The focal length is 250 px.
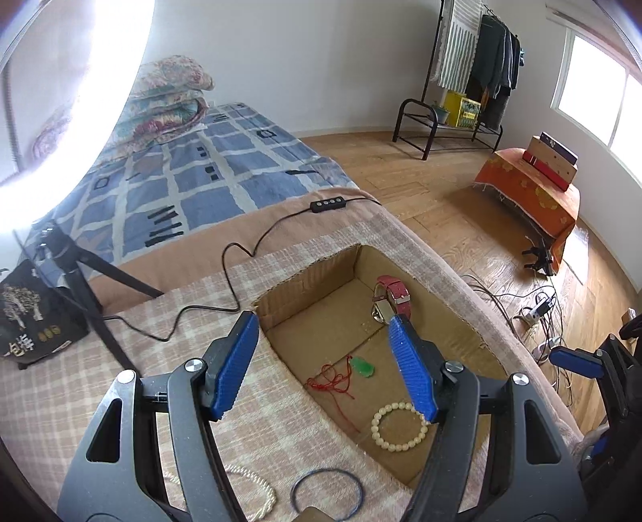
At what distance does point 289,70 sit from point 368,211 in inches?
49.95

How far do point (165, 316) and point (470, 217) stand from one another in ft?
4.307

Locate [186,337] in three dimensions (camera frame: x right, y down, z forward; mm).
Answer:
(-166, 103, 258)

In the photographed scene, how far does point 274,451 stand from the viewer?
184mm

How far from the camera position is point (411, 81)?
1.614 metres

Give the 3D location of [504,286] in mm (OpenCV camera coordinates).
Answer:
(743, 135, 802)

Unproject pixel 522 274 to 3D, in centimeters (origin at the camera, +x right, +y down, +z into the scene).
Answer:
(92.6, 9.9, 86.1)

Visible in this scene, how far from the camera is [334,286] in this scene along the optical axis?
1.059ft

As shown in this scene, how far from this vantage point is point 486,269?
0.858 m

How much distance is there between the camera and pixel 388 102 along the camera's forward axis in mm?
1687

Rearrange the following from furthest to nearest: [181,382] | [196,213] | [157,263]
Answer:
[196,213] > [157,263] > [181,382]

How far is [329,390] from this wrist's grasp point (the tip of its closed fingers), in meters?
0.151

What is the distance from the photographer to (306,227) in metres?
0.412

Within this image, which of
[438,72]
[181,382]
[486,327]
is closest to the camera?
[181,382]

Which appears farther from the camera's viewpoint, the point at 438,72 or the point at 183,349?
the point at 438,72

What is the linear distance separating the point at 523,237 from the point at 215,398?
1.563m

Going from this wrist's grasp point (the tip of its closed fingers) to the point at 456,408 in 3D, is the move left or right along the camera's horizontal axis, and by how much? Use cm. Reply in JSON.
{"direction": "right", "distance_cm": 3.9}

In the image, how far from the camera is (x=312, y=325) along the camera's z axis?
0.287 m

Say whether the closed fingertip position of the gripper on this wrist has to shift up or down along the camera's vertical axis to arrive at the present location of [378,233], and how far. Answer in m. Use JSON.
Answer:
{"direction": "up", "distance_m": 0.070}

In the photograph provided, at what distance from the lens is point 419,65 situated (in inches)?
59.71

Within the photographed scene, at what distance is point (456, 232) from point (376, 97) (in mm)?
1274

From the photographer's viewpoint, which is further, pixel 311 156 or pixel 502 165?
pixel 502 165

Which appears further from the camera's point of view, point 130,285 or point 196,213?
point 196,213

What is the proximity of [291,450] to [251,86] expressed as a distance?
5.049 ft

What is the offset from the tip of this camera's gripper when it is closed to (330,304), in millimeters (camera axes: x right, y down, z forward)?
(11, 31, 179)

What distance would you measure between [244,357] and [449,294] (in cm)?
32.6

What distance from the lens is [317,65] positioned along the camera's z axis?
4.021 ft
